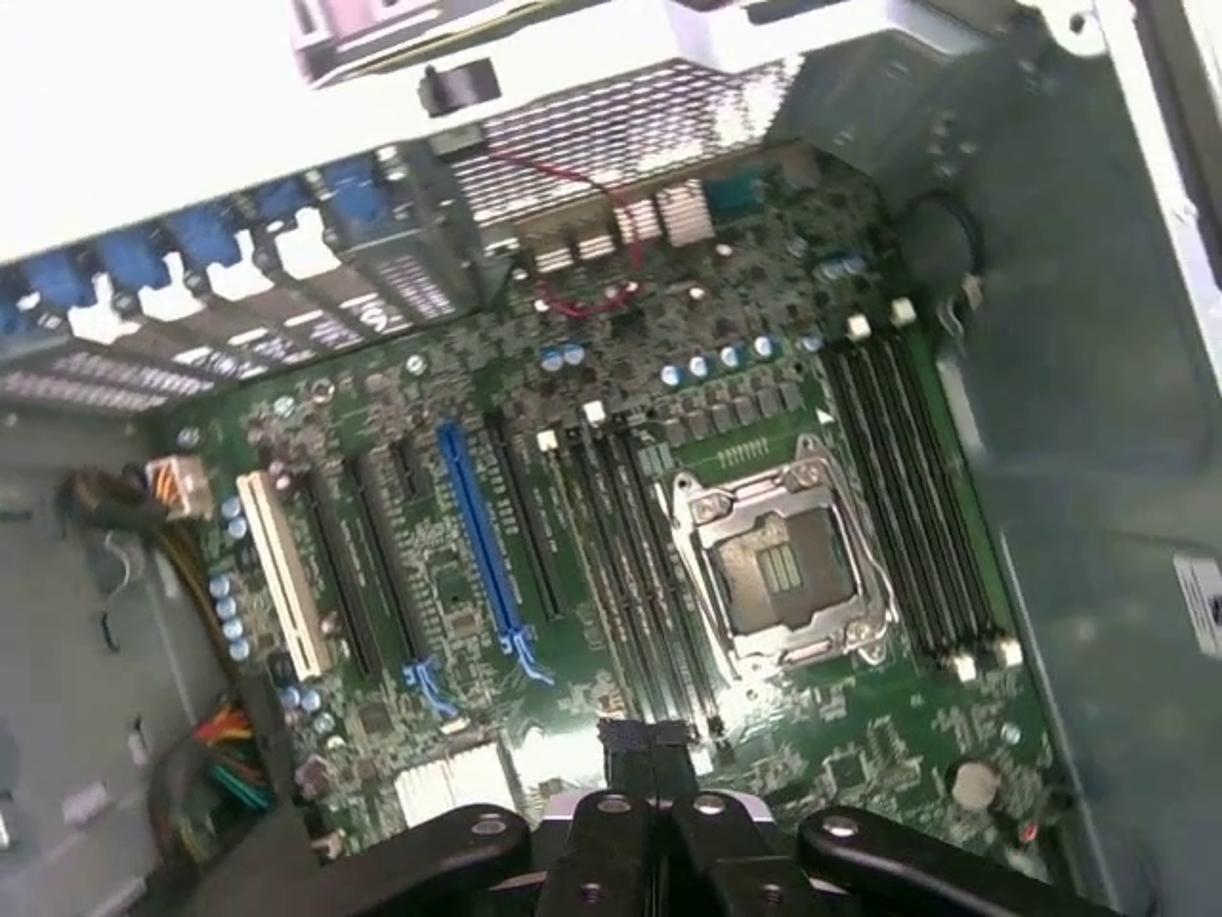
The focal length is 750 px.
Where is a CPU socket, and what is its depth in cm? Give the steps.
Pixel: (791, 583)
Opposite edges: (750, 475), (818, 660)
Apparent span = √((818 - 750)² + (660 - 475)²) = 197 px
Actual span ≈ 8.3 cm
Distance from the camera = focal length · actual span / apparent span = 750 · 8.3 / 197 = 31.6 cm
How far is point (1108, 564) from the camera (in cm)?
25.6
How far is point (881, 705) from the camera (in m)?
0.32
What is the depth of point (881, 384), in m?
0.32
